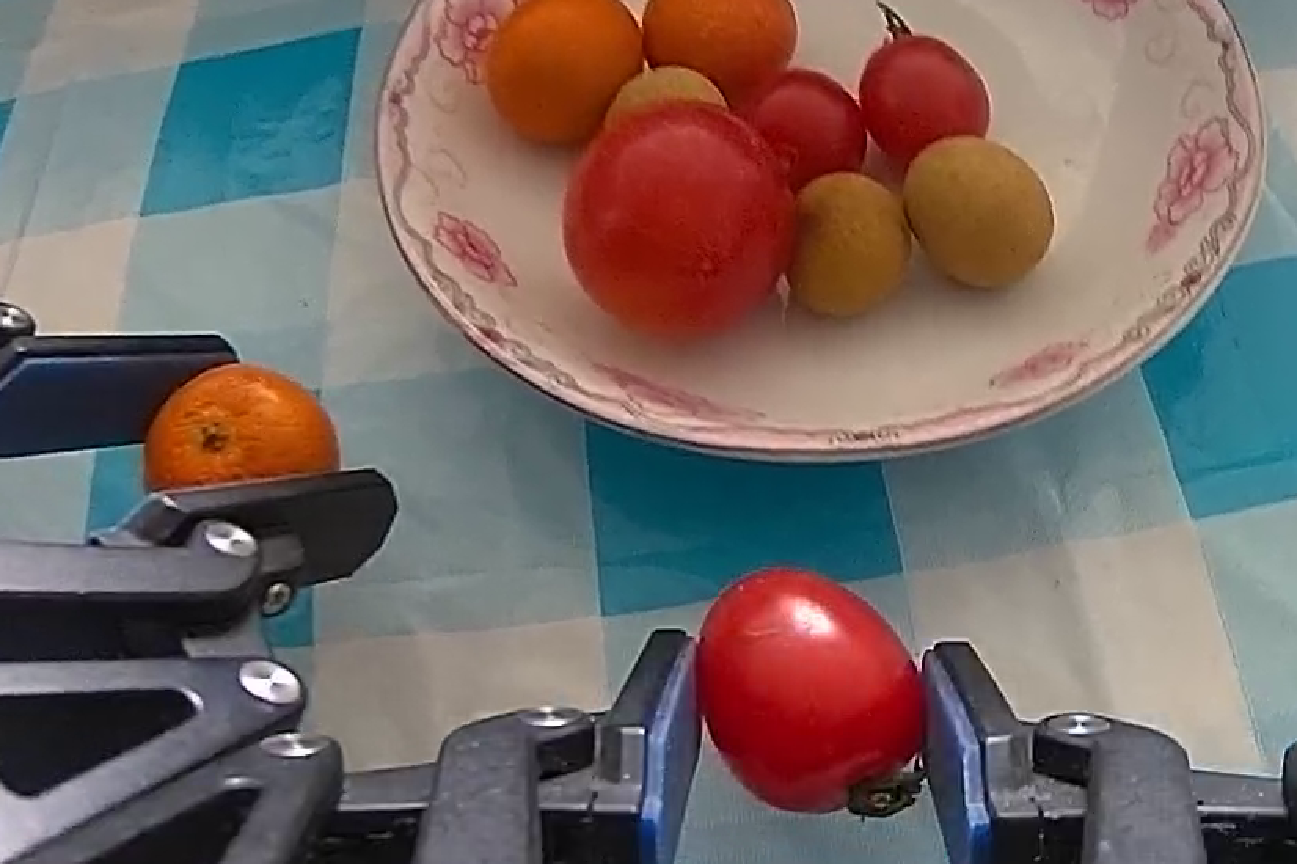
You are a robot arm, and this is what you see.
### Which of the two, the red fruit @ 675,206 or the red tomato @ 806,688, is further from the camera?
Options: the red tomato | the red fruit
the red fruit

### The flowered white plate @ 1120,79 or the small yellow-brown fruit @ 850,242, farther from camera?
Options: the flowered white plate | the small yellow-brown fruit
the flowered white plate

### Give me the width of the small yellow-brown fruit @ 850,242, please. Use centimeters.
2.2 cm

